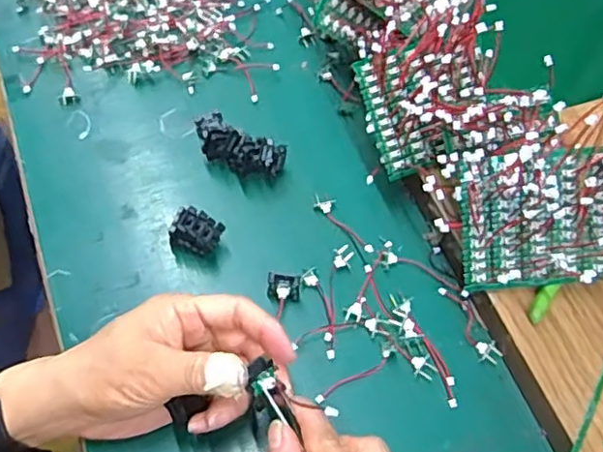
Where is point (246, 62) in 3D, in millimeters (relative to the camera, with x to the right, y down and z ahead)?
(-45, -134, 509)

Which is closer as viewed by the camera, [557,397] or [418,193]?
[557,397]

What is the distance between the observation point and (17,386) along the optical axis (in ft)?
1.081

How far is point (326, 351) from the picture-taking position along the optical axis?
39.1 cm

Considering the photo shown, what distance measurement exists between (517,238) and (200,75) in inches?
10.84

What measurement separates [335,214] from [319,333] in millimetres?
92

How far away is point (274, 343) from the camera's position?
13.23 inches

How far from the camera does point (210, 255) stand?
424 millimetres

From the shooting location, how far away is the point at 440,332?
400 mm

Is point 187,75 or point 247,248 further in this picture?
point 187,75

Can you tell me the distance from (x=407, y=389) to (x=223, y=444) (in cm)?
11.5

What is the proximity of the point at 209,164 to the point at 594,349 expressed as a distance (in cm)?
28.5

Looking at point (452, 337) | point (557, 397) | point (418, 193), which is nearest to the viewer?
point (557, 397)

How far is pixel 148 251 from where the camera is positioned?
0.420m

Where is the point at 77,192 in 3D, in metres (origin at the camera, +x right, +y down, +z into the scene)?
(-0.159, -0.024, 0.441)

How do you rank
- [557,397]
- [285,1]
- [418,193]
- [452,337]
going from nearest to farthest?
[557,397] → [452,337] → [418,193] → [285,1]

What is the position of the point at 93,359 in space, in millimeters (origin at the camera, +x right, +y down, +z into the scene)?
(-108, 69, 321)

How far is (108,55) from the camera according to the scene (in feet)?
1.634

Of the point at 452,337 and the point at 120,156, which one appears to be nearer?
the point at 452,337

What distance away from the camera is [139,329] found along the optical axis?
1.071ft

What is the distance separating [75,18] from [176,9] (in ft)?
0.274

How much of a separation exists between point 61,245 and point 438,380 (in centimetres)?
26.4

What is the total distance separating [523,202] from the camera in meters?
0.371
